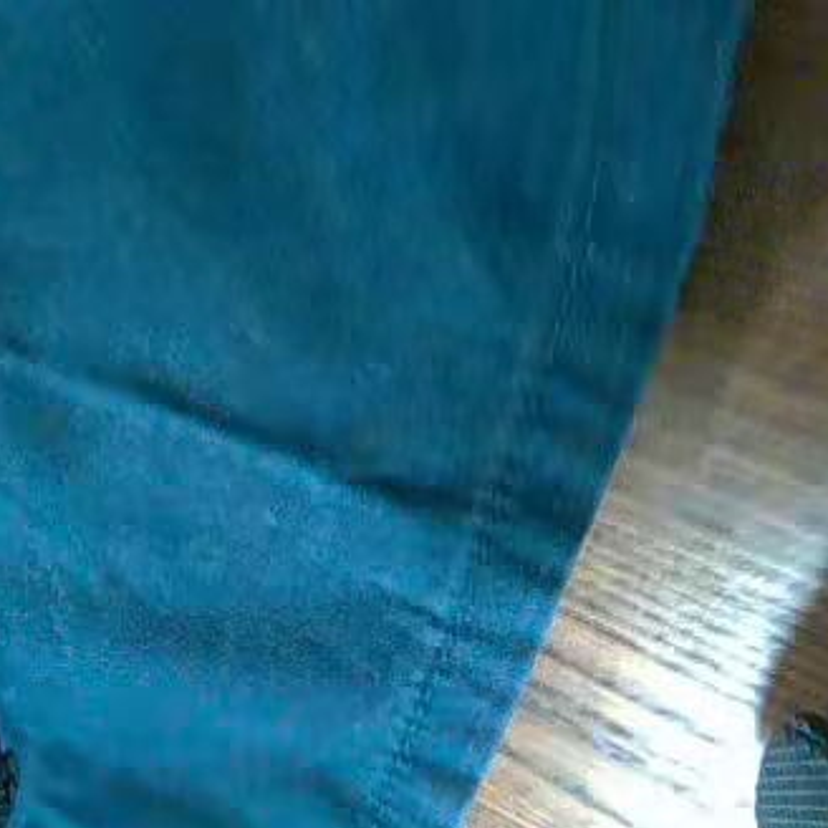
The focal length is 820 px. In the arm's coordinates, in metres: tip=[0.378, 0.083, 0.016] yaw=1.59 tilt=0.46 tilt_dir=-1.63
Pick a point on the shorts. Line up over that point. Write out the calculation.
Shorts: pixel (142, 430)
Where the gripper would land: (465, 634)
Offset right in the image ≈ -0.054 m
Offset up in the image ≈ 0.023 m
Image right, in the arm's axes = (cos(yaw), sin(yaw)) = (cos(1.59), sin(1.59)) = (-0.019, 1.000)
Image up, in the arm's axes = (-sin(yaw), cos(yaw)) = (-1.000, -0.019)
Move = offset right · image right + offset up · image up = -0.054 · (-0.019, 1.000) + 0.023 · (-1.000, -0.019) = (-0.022, -0.054) m
New position = tip + move = (0.378, 0.083) + (-0.022, -0.054) = (0.356, 0.029) m
Distance to move = √((-0.022)² + (-0.054)²) = 0.058 m
Lined up already (within 0.02 m)? 0.058 ≥ 0.02, so no
